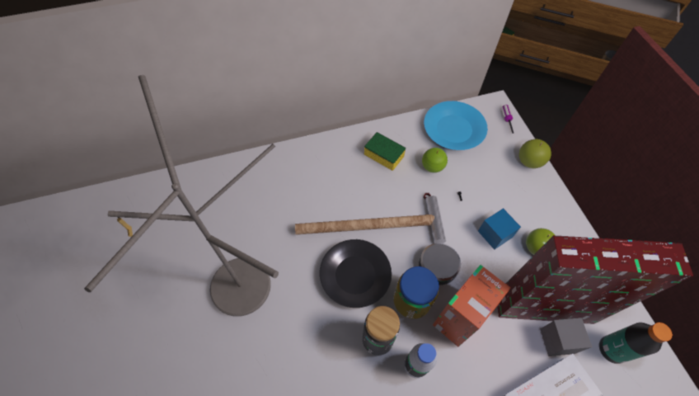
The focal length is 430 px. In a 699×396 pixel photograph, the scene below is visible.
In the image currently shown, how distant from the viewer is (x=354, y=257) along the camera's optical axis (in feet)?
3.051

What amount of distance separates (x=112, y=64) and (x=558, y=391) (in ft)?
3.548

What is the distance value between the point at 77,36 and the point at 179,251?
467 mm

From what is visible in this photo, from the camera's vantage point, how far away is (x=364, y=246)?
93.1 cm

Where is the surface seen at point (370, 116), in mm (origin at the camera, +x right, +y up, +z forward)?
(63, 245, 1285)

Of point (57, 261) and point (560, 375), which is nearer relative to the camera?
point (560, 375)

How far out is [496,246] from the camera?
930 mm

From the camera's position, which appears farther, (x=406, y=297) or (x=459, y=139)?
(x=459, y=139)

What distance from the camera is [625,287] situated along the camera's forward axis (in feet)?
2.219

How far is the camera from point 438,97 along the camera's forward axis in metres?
1.305

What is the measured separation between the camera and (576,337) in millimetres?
786

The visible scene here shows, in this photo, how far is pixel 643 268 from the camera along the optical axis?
0.623m

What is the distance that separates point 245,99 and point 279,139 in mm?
196

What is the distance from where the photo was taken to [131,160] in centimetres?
114.3

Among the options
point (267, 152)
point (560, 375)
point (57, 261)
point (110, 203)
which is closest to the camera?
point (267, 152)

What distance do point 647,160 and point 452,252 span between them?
2.376 ft

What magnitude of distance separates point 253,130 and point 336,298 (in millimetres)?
557

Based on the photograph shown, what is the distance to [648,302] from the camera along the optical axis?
1.328 meters

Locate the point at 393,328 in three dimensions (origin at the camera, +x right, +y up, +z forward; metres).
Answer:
(0.075, -0.222, 0.725)

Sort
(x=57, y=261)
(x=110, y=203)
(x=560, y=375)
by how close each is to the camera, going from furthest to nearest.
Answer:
(x=110, y=203), (x=57, y=261), (x=560, y=375)

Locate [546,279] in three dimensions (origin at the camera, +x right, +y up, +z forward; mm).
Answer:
(309, -127, 668)

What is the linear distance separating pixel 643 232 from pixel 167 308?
1324 millimetres
